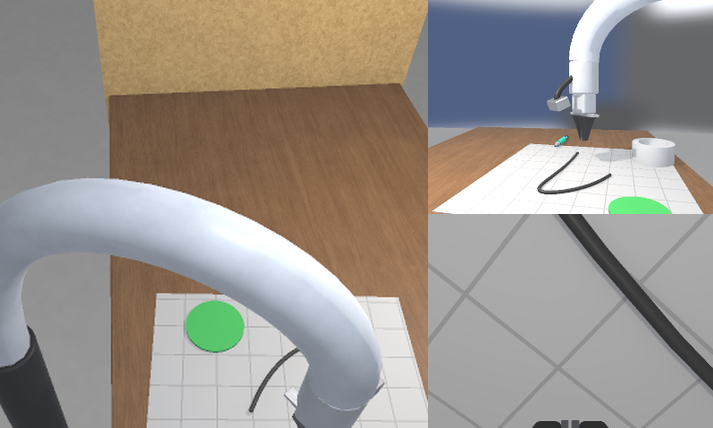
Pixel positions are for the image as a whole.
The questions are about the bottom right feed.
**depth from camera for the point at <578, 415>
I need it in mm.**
164 mm

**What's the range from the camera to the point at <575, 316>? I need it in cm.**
14.7 cm

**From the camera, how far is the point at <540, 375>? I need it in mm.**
157 mm

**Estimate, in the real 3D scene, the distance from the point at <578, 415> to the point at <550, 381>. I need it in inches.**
0.9 in

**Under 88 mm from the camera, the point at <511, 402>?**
No

